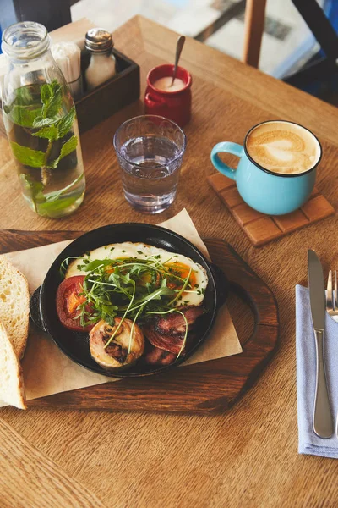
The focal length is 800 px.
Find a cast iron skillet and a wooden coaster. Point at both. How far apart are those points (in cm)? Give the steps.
Cast iron skillet: pixel (122, 234), depth ≈ 90.8 cm
Wooden coaster: pixel (264, 222), depth ≈ 95.9 cm
Offset in the image plane ≈ 16.8 cm
Depth offset = 95.9 - 90.8 = 5.1 cm
Total distance = √(offset in the image plane² + depth offset²) = √(16.8² + 5.1²) = 17.6 cm
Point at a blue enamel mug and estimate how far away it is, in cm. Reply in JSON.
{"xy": [266, 179], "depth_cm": 90.4}
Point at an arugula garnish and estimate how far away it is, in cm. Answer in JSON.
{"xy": [128, 290], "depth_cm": 82.9}
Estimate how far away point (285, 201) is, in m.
0.925
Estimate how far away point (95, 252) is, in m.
0.879
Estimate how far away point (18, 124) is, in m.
0.871
